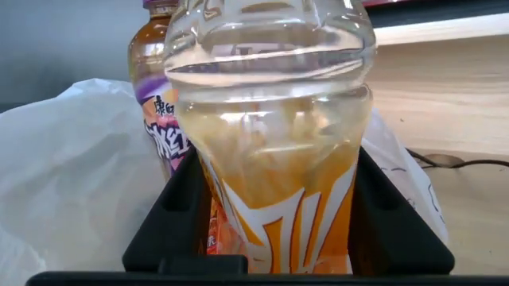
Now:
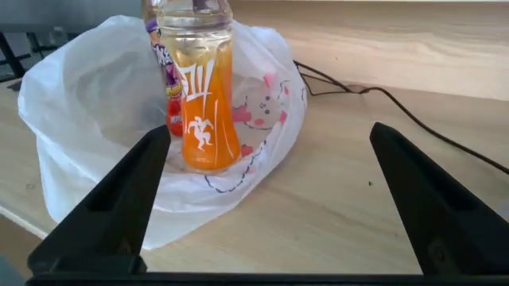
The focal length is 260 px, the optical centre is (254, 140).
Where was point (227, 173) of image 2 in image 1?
out of view
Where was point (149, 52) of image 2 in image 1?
[145, 136]
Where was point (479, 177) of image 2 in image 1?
out of view
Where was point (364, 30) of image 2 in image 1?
[442, 82]
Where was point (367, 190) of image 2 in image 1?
out of view
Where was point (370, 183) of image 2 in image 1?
out of view
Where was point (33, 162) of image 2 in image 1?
out of view
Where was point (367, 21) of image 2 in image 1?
[446, 69]
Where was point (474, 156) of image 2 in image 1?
out of view
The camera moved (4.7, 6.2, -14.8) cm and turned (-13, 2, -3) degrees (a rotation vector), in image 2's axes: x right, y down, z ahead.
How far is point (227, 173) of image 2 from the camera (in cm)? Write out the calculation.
Match in image 1: out of view, so can't triangulate
Estimated depth ≈ 26.5 cm
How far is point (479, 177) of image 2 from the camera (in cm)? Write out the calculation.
Match in image 1: out of view, so can't triangulate
Estimated depth ≈ 29.9 cm
